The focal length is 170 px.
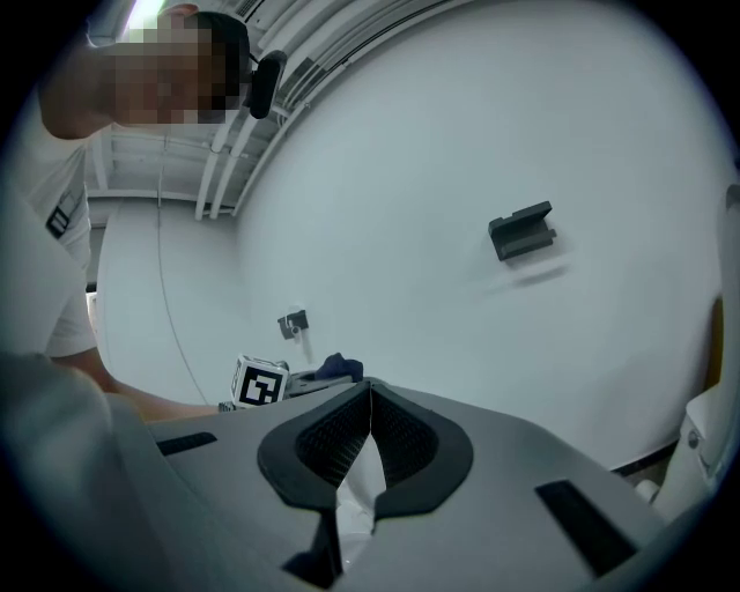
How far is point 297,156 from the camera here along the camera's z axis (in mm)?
945

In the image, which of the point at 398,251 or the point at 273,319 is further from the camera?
the point at 273,319

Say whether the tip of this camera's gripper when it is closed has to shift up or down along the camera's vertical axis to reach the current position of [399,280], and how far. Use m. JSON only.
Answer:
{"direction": "up", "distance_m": 0.119}

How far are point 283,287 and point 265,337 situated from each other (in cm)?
58.8

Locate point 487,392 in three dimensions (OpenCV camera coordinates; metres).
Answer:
(0.378, 0.307, 0.469)

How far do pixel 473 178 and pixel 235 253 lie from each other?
222.5 centimetres

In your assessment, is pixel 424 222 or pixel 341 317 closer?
pixel 424 222

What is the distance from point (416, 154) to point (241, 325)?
198.5 centimetres

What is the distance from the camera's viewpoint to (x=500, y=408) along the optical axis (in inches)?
17.42

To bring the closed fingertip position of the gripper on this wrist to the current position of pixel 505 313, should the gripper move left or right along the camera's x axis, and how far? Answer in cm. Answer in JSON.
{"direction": "right", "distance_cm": 39.7}

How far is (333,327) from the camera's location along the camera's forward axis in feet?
2.769

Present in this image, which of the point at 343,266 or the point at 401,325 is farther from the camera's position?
the point at 343,266

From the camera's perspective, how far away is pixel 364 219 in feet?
2.251

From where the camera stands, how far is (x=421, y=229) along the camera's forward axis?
0.560m

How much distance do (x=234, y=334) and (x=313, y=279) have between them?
4.223 ft

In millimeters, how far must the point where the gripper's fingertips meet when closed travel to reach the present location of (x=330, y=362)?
216

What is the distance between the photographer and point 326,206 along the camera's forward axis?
0.809m

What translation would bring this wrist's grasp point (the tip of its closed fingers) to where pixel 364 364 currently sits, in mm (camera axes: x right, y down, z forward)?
(-23, 242, 642)

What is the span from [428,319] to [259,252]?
141.7 centimetres

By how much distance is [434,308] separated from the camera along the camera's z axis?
1.834ft

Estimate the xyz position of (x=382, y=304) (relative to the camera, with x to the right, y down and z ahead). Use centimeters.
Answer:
(4.1, 2.3, 67.3)

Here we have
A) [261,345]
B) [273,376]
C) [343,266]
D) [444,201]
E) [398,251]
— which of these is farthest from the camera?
[261,345]

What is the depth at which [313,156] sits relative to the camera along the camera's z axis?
0.849 m

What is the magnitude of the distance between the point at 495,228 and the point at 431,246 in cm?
21.2

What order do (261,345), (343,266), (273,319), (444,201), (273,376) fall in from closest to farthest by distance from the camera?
(273,376) < (444,201) < (343,266) < (273,319) < (261,345)

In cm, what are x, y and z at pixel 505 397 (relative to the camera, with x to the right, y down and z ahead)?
(43.0, 31.6, 43.3)

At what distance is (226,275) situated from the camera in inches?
60.11
